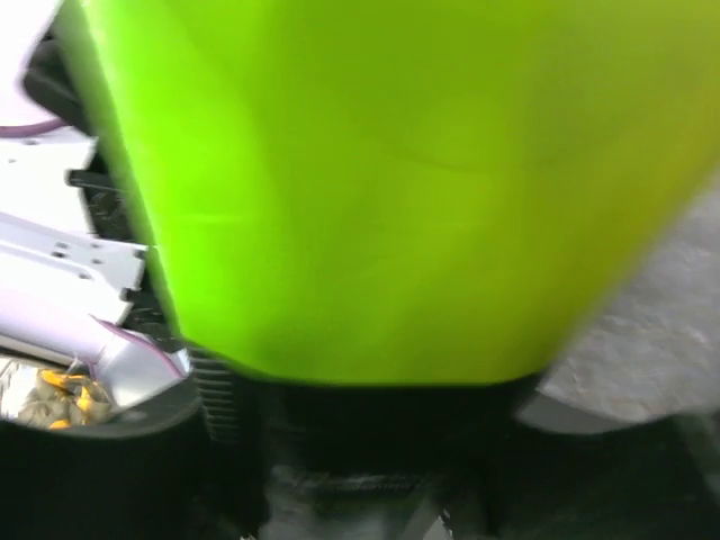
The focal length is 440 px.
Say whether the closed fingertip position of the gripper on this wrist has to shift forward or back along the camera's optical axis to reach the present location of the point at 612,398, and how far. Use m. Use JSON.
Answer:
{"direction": "forward", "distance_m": 0.122}

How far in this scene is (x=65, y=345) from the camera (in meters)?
0.76

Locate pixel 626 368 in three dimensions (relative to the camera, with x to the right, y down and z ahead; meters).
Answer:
(0.168, 0.061, 0.274)

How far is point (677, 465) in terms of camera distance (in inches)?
1.27

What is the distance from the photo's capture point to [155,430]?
0.06 metres

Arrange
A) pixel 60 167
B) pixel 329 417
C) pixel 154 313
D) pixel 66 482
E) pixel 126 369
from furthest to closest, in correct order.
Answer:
pixel 126 369
pixel 154 313
pixel 60 167
pixel 329 417
pixel 66 482

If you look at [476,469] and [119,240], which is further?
[119,240]

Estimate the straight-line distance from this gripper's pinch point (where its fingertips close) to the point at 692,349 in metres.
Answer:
0.23

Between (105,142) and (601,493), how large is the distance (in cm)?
31.3

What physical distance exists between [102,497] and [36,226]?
41.3cm

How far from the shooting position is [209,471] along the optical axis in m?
0.07

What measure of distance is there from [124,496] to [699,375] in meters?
0.30

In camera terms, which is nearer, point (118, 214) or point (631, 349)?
point (631, 349)

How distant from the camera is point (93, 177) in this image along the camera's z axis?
0.29 metres

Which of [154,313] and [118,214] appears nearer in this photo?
[118,214]

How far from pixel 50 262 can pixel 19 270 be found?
0.089 feet

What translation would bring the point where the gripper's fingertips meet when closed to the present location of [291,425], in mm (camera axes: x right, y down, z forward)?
(-9, 4, -78)

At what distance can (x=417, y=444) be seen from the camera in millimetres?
73

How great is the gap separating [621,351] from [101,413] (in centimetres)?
67.8

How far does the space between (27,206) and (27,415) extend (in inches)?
21.36

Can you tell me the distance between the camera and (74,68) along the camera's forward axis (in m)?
0.23

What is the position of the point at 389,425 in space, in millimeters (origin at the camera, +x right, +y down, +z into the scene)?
(5, 25, 70)

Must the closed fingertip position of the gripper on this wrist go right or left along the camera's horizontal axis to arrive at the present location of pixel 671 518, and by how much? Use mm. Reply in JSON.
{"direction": "right", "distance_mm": 26}

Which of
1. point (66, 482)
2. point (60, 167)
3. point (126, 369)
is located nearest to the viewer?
point (66, 482)

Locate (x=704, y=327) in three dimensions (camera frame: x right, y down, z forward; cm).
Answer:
(20.6, 3.4, 25.9)

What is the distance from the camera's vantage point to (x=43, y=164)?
0.992ft

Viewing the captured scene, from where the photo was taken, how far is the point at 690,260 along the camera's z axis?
279mm
